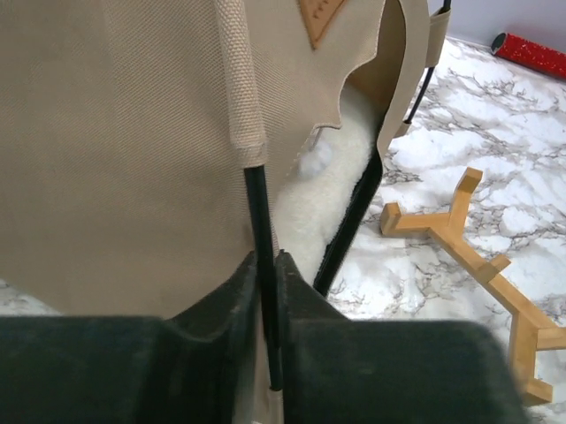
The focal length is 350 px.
Depth-wise, the point at (166, 79) or the point at (349, 287): which comes first?
[A] the point at (166, 79) [B] the point at (349, 287)
A
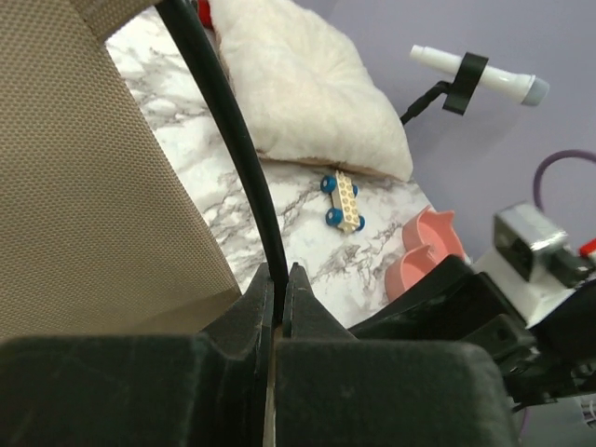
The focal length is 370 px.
Depth-wise, the point at (384, 330) or the point at (99, 216): which comes first?
[A] the point at (99, 216) [B] the point at (384, 330)
A
